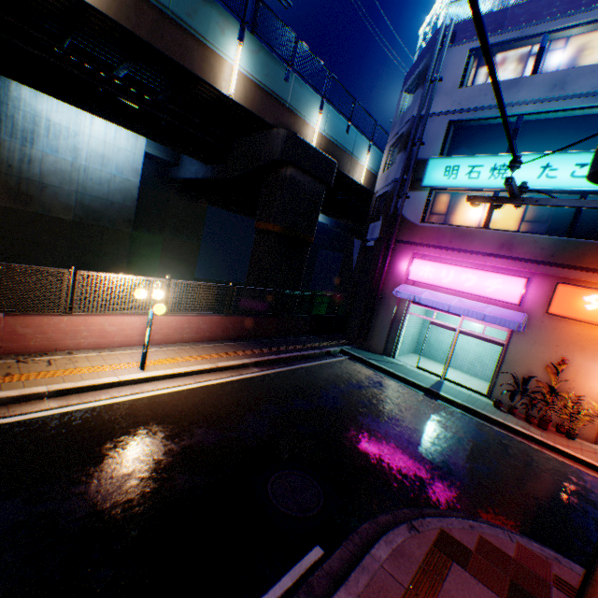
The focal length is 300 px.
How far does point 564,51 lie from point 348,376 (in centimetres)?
1503

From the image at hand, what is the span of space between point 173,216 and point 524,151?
21121 millimetres

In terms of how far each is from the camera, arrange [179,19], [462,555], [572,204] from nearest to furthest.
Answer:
[572,204], [462,555], [179,19]

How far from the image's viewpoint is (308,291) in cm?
3575

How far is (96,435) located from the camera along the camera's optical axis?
18.5 feet

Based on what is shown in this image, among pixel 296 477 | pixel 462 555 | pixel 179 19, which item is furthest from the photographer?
pixel 179 19

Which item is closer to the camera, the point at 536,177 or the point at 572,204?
the point at 572,204

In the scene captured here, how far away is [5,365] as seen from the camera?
6.80 metres

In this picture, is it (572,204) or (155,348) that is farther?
(155,348)

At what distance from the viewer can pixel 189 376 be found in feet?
28.6

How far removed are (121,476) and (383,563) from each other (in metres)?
4.23

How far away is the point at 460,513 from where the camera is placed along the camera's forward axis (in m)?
5.85

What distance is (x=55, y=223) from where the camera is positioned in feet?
51.9

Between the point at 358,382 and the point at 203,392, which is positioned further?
the point at 358,382

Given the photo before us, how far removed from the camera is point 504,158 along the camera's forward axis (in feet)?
39.5

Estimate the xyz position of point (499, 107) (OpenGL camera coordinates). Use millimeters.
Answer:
(1597, 1523, -2383)

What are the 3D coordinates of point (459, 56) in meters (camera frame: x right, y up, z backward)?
(7.18, 10.87, -13.41)

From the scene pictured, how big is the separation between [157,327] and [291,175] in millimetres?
9180

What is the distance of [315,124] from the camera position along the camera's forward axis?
1534 cm

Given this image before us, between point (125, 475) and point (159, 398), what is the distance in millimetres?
2489

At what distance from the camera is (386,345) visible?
50.3ft

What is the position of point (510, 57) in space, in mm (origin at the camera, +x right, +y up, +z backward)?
(8953, 10218, -12648)

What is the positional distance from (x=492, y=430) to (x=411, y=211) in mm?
9784
